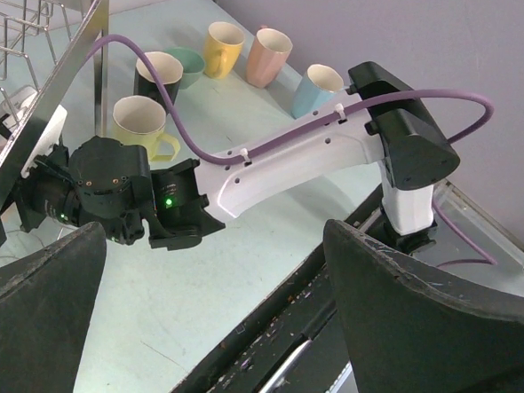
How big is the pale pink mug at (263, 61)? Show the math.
True span ≈ 12.7 cm
Edge pixels: (253, 85), (278, 31)
Apparent span = √((278 - 253)² + (85 - 31)²) = 60 px
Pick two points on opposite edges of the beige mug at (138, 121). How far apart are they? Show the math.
True span ≈ 12.0 cm
Edge pixels: (113, 106), (179, 147)
Apparent span = √((179 - 113)² + (147 - 106)²) = 78 px
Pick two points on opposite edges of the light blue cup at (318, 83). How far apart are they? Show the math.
True span ≈ 11.3 cm
Edge pixels: (292, 106), (334, 70)
Apparent span = √((334 - 292)² + (106 - 70)²) = 55 px
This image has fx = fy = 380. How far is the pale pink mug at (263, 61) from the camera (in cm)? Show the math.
Depth = focal length × true span / apparent span = 380 × 12.7 / 60 = 80.4 cm
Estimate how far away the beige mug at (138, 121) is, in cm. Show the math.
Depth = focal length × true span / apparent span = 380 × 12.0 / 78 = 58.5 cm
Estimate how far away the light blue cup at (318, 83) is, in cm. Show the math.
Depth = focal length × true span / apparent span = 380 × 11.3 / 55 = 78.1 cm
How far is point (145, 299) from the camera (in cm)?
55.2
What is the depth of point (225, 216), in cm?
39.4
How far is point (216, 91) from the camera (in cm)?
84.3
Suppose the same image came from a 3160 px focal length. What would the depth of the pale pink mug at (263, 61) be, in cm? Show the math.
Depth = focal length × true span / apparent span = 3160 × 12.7 / 60 = 668.9 cm
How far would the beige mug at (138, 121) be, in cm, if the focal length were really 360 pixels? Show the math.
Depth = focal length × true span / apparent span = 360 × 12.0 / 78 = 55.4 cm
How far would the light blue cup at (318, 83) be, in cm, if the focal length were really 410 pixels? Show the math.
Depth = focal length × true span / apparent span = 410 × 11.3 / 55 = 84.2 cm
